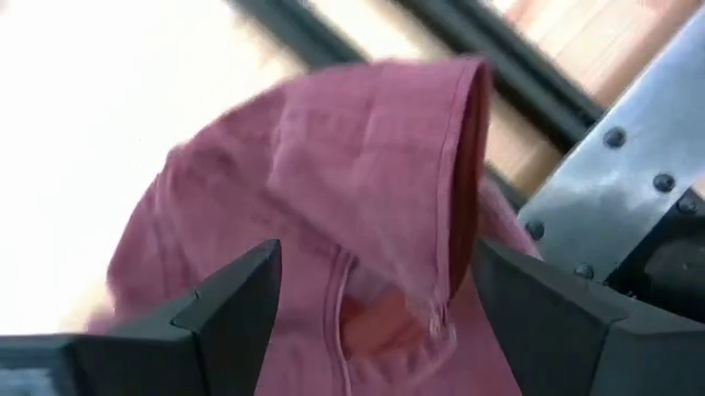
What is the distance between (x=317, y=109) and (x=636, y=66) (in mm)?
168

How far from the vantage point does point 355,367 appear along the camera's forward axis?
0.17 meters

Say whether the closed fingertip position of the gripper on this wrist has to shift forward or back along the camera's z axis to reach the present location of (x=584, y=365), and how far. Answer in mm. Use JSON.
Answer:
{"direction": "back", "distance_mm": 45}

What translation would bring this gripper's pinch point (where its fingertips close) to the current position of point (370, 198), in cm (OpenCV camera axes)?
(-0.3, -1.8, 2.4)

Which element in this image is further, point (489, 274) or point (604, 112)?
point (604, 112)

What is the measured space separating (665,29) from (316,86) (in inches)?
7.20

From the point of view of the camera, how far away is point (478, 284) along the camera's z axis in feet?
0.34

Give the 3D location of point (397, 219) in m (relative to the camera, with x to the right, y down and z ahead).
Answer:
(0.017, 0.008, 0.129)

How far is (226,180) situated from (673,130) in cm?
21.0

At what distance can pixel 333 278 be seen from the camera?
0.18m

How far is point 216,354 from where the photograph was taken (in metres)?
0.06

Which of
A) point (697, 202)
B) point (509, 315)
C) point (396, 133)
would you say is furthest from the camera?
point (697, 202)

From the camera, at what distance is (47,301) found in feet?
0.64

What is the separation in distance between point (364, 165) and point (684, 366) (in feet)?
0.33

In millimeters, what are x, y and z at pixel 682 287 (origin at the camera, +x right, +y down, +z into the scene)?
(126, 34, 134)

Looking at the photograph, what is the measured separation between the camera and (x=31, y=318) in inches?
7.65

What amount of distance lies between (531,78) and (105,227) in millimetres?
231

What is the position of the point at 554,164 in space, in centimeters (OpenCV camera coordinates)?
(10.7, -1.7, 18.5)

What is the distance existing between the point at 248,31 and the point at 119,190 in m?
0.11

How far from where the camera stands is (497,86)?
0.585 feet

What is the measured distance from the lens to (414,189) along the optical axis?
12.3 cm

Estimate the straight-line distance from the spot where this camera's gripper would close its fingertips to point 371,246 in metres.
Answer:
0.04

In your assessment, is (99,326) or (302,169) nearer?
(302,169)

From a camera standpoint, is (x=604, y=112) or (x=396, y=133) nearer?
(x=396, y=133)

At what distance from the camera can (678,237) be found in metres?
0.15

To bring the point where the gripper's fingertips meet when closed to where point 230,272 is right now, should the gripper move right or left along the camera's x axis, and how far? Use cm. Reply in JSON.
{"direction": "left", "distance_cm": 3.7}

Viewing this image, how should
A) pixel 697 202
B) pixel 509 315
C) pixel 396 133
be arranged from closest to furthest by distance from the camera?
pixel 509 315, pixel 396 133, pixel 697 202
